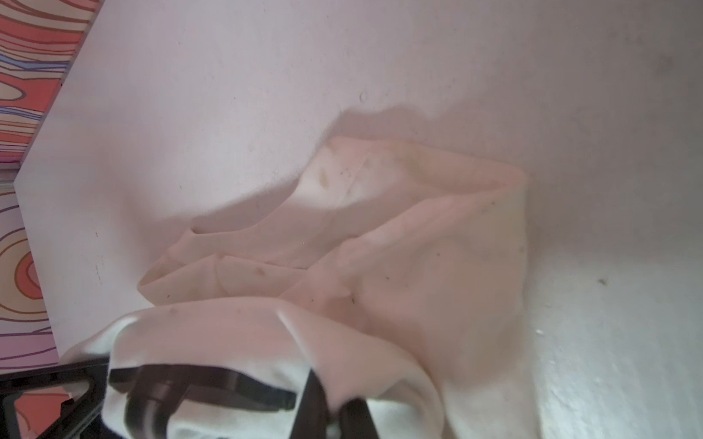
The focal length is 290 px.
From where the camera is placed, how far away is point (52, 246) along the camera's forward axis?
1.363 feet

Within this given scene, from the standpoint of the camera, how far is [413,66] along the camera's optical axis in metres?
0.12

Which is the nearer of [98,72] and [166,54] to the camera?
[166,54]

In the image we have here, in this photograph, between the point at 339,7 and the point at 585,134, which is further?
the point at 339,7

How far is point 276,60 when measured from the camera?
5.90 inches

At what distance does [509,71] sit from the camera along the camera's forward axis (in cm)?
10.3

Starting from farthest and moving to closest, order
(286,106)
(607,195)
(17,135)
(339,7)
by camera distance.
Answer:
(17,135) > (286,106) > (339,7) > (607,195)

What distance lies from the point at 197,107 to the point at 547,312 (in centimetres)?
21.7

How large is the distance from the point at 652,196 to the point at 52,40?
19.52 inches

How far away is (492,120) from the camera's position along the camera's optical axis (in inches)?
4.24

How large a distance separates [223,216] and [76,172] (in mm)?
280

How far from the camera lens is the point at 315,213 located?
138mm

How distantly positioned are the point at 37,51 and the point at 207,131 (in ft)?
1.00

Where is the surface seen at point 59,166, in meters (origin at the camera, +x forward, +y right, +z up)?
(0.347, -0.383, 0.066)

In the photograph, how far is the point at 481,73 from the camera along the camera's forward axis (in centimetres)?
10.7

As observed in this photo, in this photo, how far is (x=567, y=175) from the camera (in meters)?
0.10

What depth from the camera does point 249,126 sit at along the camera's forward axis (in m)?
0.17

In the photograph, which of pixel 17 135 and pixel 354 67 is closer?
pixel 354 67

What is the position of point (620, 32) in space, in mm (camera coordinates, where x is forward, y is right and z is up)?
(89, 77, 51)

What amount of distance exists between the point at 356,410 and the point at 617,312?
90 mm

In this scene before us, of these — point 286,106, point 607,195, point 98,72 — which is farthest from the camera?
point 98,72

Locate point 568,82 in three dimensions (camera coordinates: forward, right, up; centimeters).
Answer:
(9.6, 6.8, 4.1)

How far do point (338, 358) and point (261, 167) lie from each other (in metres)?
0.11
